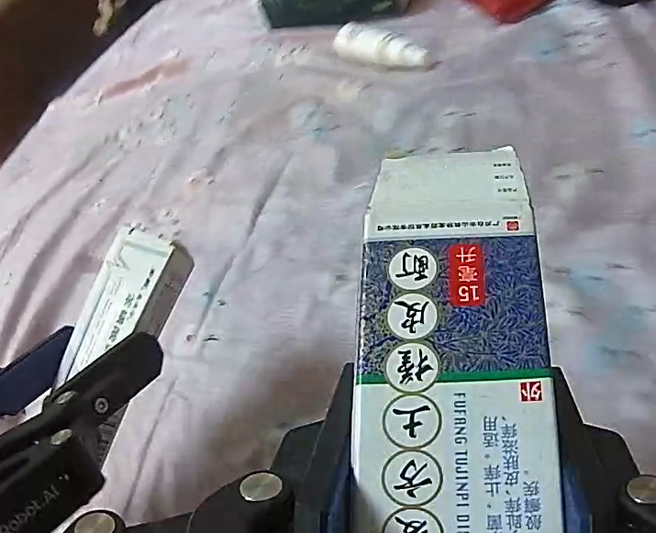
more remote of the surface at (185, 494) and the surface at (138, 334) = surface at (185, 494)
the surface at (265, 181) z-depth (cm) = 38.7
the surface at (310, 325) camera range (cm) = 28.8
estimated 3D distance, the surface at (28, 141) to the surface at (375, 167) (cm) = 52.9
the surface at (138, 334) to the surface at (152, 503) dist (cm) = 10.6
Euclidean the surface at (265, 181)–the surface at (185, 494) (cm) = 21.7
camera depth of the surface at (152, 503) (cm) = 25.4
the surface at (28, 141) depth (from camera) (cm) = 65.0
